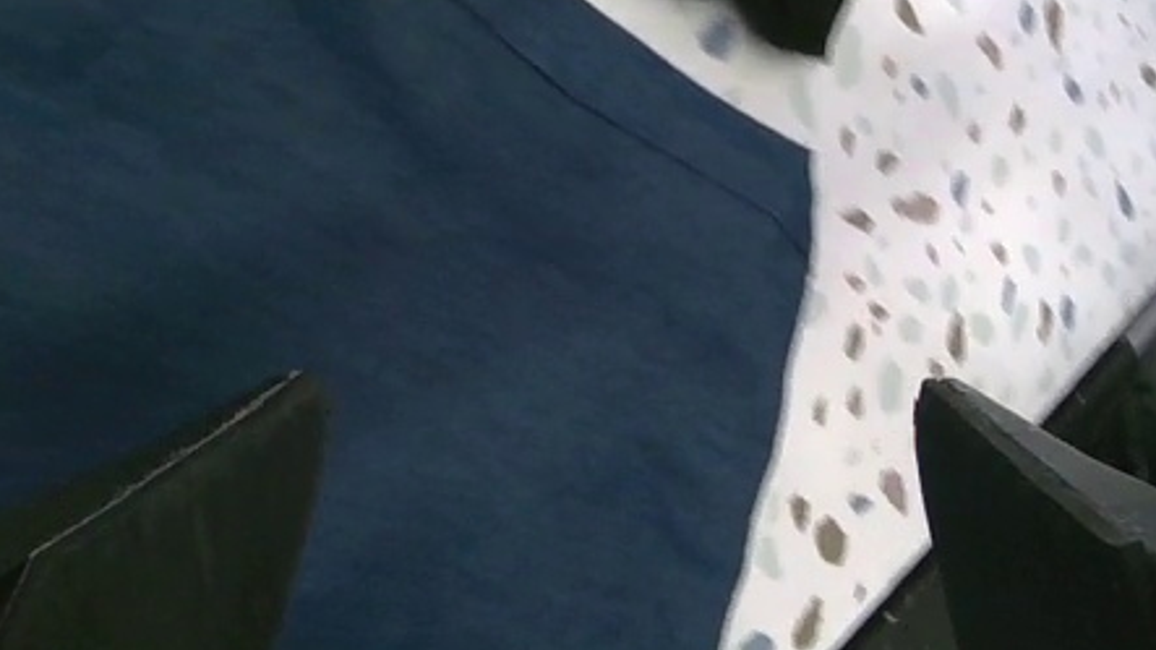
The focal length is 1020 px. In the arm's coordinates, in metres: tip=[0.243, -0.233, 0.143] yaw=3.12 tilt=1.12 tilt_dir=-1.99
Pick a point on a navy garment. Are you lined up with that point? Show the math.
Navy garment: at (236, 103)
Spot straight below the gripper: (296, 386)
Gap right in the image: about -0.028 m
Gap up in the image: about 0.060 m
Image right, in the arm's axes = (cos(yaw), sin(yaw)) = (cos(3.12), sin(3.12)) = (-1.000, 0.022)
Image up, in the arm's axes = (-sin(yaw), cos(yaw)) = (-0.022, -1.000)
Move = gap right * image right + gap up * image up = -0.028 * (-1.000, 0.022) + 0.060 * (-0.022, -1.000) = (0.027, -0.061) m
New position = tip + move = (0.243, -0.233) + (0.027, -0.061) = (0.270, -0.294) m
Distance to move = sqrt(0.027^2 + (-0.061)^2) = 0.067 m
Lined up (within 0.02 m)? 0.067 >= 0.02, so no
